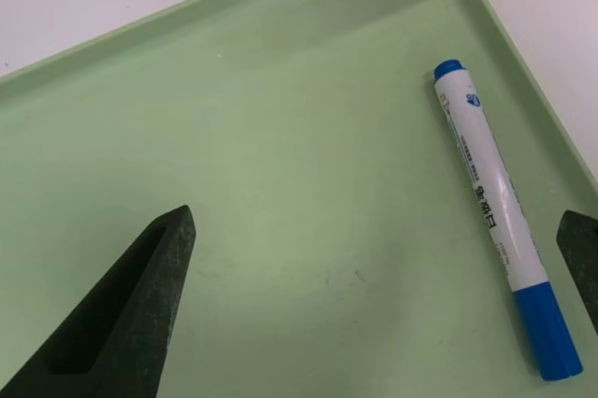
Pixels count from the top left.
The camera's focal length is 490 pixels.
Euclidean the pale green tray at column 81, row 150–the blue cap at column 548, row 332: 22.4 cm.
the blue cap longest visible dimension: 3.8 cm.
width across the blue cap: 1.5 cm.
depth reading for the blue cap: 19.6 cm.
